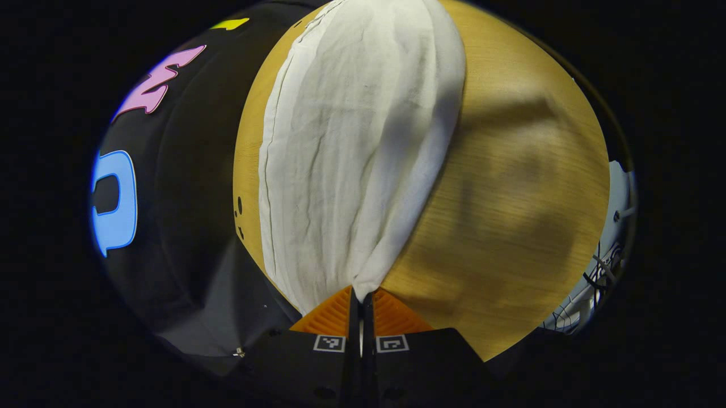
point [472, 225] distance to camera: 85 millimeters
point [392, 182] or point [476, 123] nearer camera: Point [476, 123]
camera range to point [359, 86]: 116 millimeters
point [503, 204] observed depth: 71 millimeters
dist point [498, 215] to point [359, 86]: 142 millimeters
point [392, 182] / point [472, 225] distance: 56 millimeters
